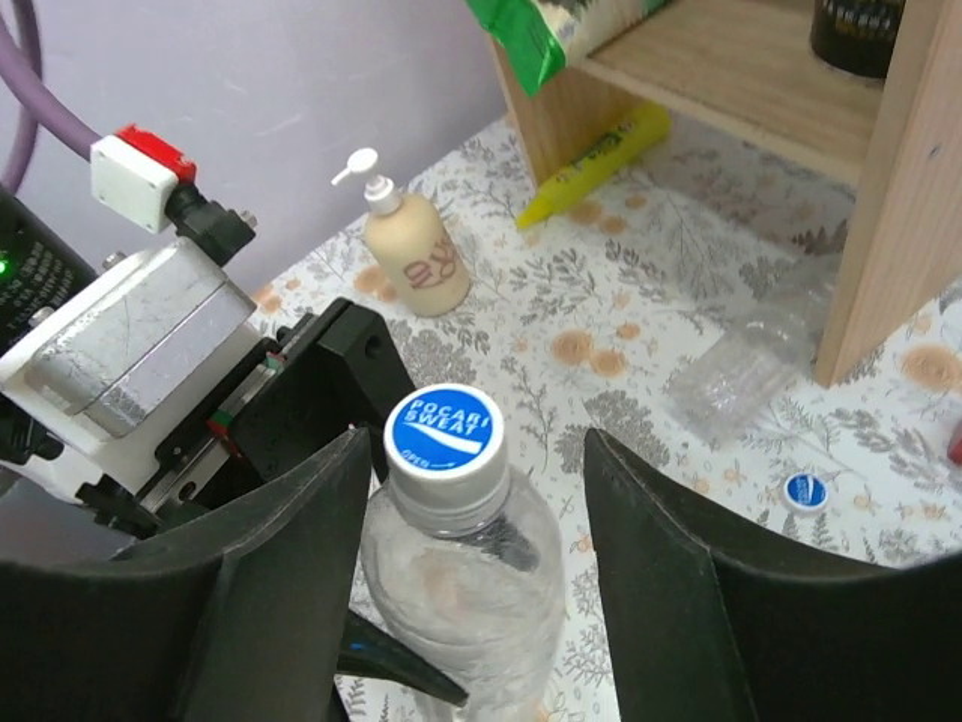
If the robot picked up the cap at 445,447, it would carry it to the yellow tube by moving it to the right in the frame.
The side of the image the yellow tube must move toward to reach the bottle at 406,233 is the left.
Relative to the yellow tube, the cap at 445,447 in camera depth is closer.
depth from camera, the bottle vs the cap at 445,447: farther
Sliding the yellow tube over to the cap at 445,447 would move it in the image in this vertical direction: down.
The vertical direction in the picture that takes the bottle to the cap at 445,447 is down.
